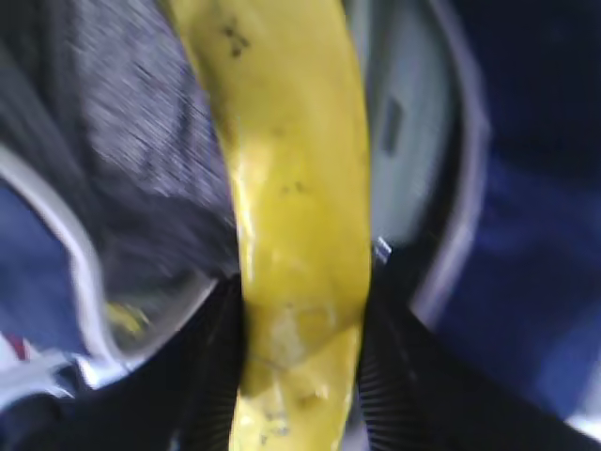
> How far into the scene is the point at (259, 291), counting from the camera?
9.6 cm.
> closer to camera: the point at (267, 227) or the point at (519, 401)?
The point at (519, 401).
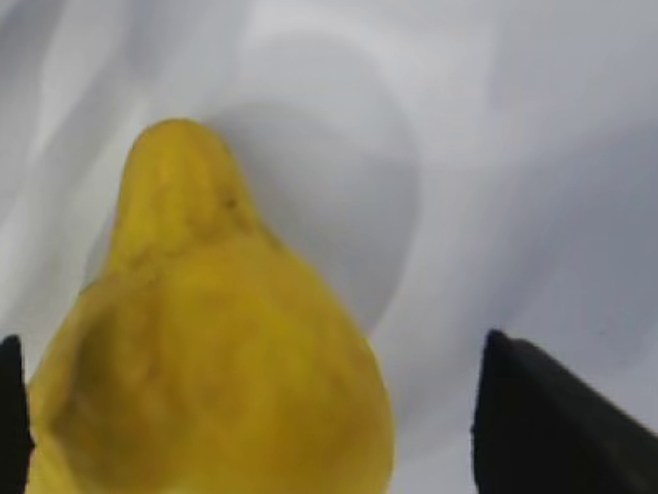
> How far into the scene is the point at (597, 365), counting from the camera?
20.8 cm.
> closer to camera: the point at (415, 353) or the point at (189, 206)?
The point at (189, 206).
